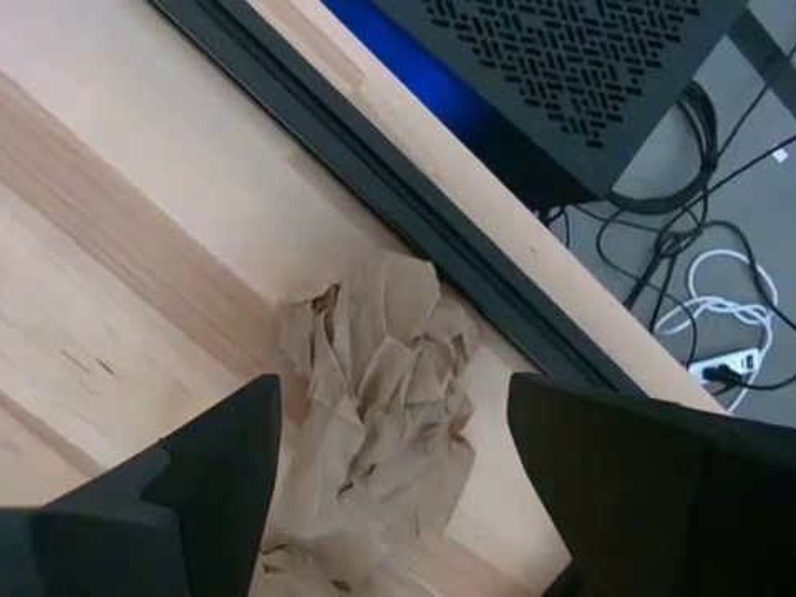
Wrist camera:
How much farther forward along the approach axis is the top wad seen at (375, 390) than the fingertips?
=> approx. 0.059 m
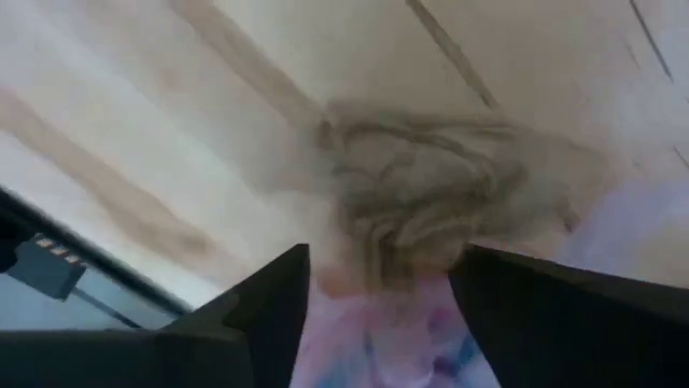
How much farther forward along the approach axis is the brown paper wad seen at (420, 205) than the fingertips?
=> approx. 0.022 m
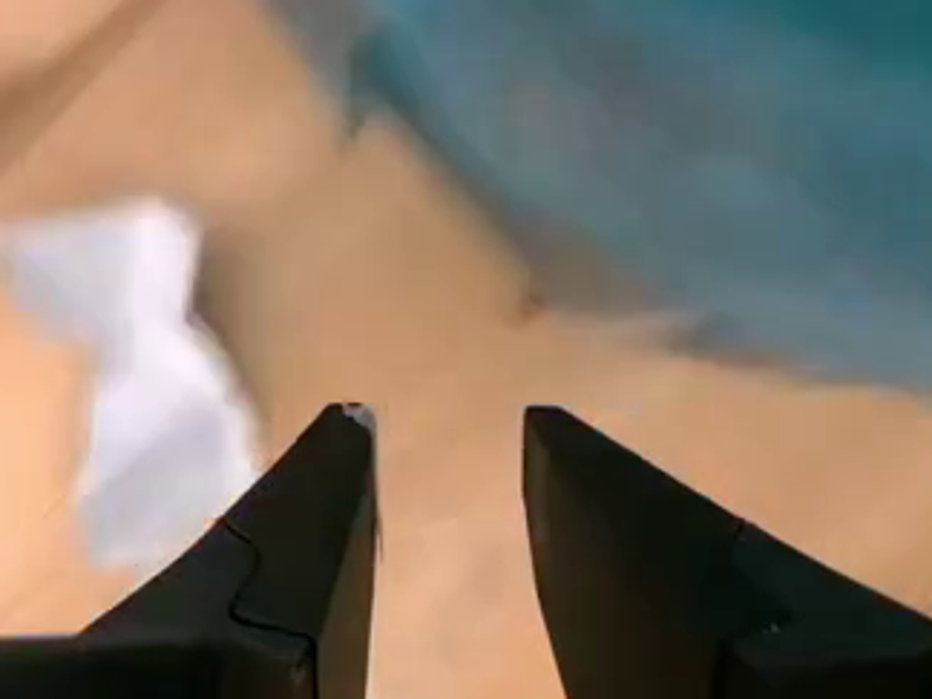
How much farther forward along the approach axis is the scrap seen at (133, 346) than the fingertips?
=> approx. 0.144 m
